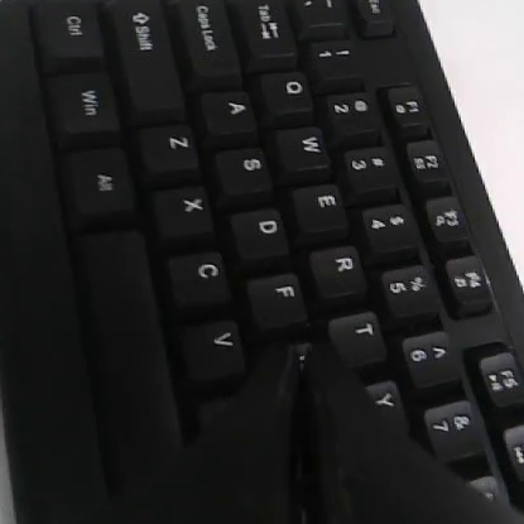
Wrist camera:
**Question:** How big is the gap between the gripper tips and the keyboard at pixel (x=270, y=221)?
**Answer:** About 0.067 m.

